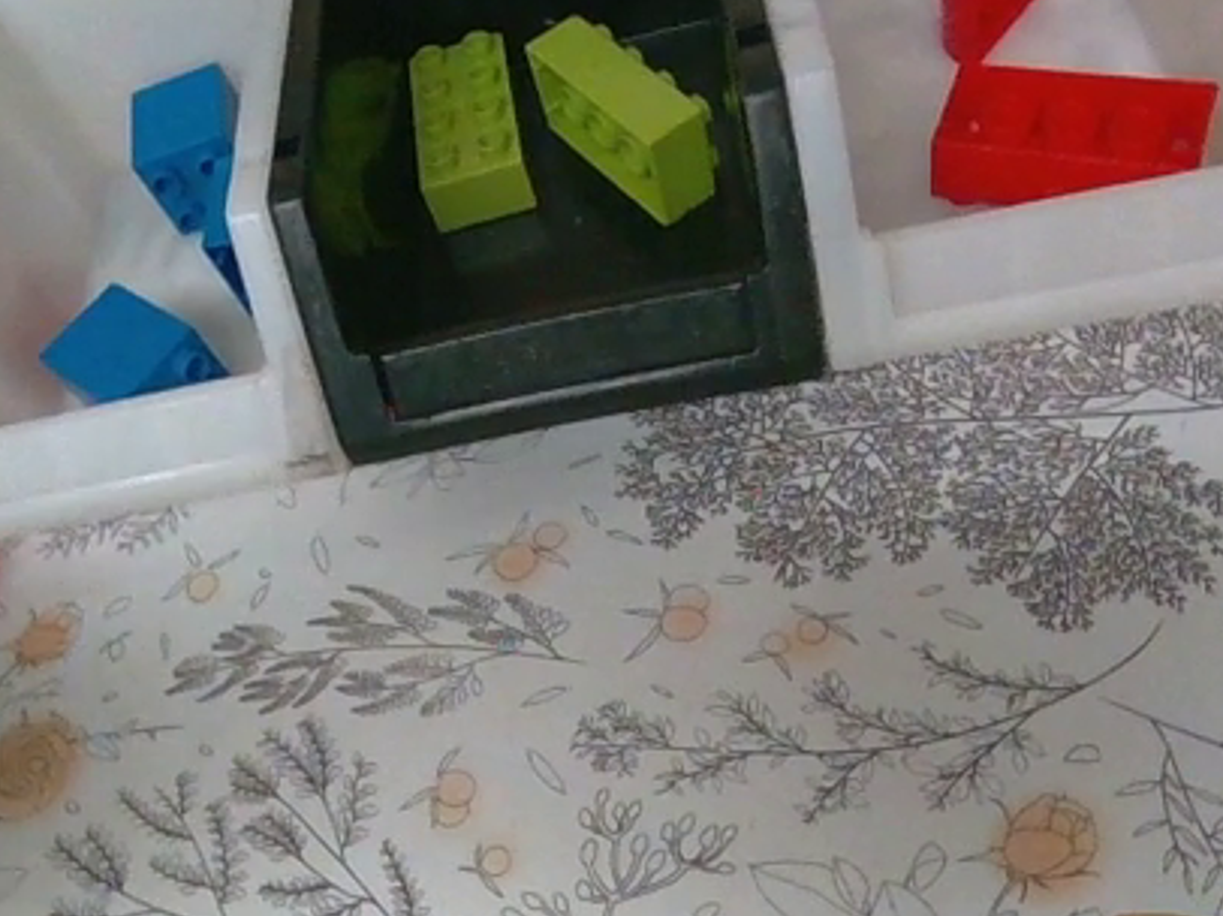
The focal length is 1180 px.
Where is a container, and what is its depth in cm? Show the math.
Position in the image: (570, 372)
Edge pixels: (272, 171), (776, 76)
Size in the image = √((776 − 272)² + (171 − 76)²) = 513 px
True size ≈ 11.8 cm
Depth = focal length × true size ÷ size in the image = 1180 × 11.8 ÷ 513 = 27.1 cm
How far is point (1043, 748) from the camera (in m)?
0.247
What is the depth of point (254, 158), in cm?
28.4
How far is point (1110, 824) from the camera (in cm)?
23.6
